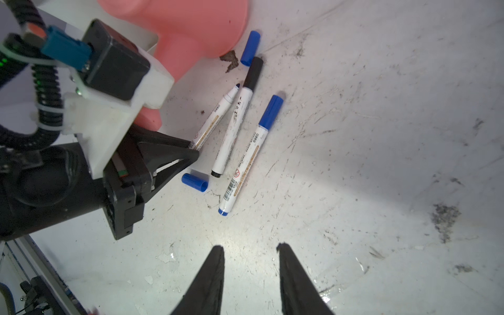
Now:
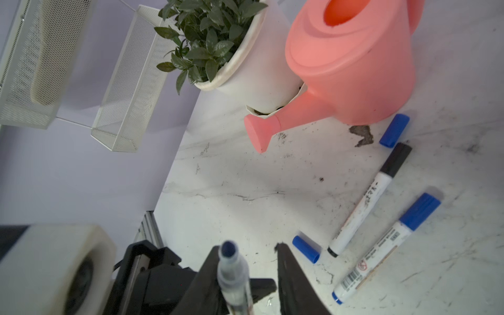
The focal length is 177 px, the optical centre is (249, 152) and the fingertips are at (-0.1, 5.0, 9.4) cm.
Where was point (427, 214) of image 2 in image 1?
[276, 112]
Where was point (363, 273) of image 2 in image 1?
[237, 179]
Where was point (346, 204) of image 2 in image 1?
[224, 128]
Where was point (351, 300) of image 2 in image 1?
[234, 209]
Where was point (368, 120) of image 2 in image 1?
[230, 45]
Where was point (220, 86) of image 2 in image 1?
out of view
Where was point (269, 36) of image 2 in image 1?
out of view
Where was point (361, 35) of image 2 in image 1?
out of view
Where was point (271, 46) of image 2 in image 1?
out of view
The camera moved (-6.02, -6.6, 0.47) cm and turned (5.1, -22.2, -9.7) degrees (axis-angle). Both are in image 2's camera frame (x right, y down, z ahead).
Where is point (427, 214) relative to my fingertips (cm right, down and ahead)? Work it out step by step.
In image 1: (276, 112)
Lens distortion: small, but non-square pixels can throw off triangulation
Estimated depth: about 16.0 cm
Right of the camera: about 16.2 cm
Down from the camera: about 5.2 cm
From the fingertips = (right, down, depth) - fingertips = (16.2, 5.2, 16.0) - (-0.1, 5.0, 9.4) = (16.3, 0.2, 6.6) cm
Between the fingers? no
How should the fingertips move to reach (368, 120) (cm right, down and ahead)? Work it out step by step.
In image 1: (230, 45)
Lens distortion: small
Corrected for the turn = (230, 45) rotated by (-5.1, 22.2, 9.7) degrees = (316, 65)
Parallax in y = 65 - 120 = -55 px
Pixels from centre = 65 - 152 = -87 px
Depth = (focal length * move down - pixels from centre * move ahead) / parallax = (177 * (-6.6) - (-87) * 0.47) / (-55) = (-1168.2 - (-40.89)) / (-55) = -1127.31 / (-55) = 20.5 cm
Right of the camera: about 13.8 cm
Down from the camera: about -3.4 cm
From the fingertips = (right, down, depth) - fingertips = (13.8, -3.4, 20.5) - (-0.1, 5.0, 9.4) = (13.9, -8.4, 11.1) cm
Between the fingers? no
